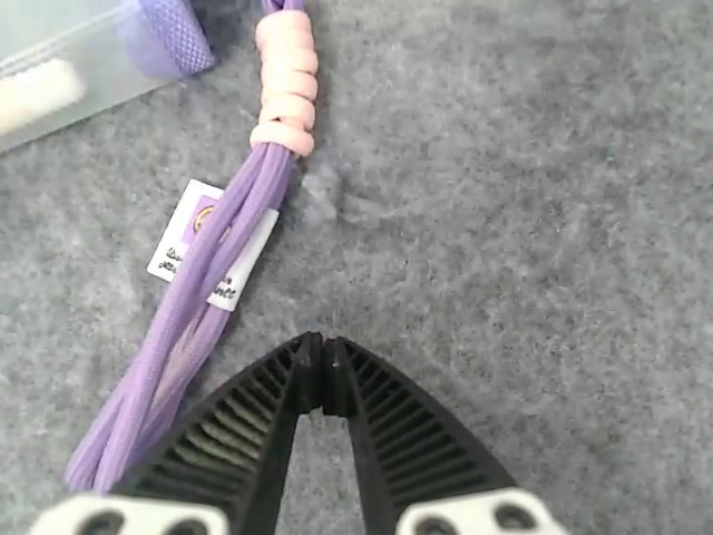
Q1. Check: the spot at pixel <97, 441> nearer than 8 inches to camera? Return a boolean.
A1. True

Q2. Check: the spot at pixel <633, 196> nearer than 8 inches to camera? Return a boolean.
A2. True

Q3. Check: the spot at pixel <381, 341> nearer than 7 inches to camera? Return a boolean.
A3. True

Q4. Check: the spot at pixel <329, 517> nearer than 2.2 inches to camera? Return a boolean.
A4. False

Q5. Check: the spot at pixel <179, 295> nearer than 8 inches to camera? Return a boolean.
A5. True

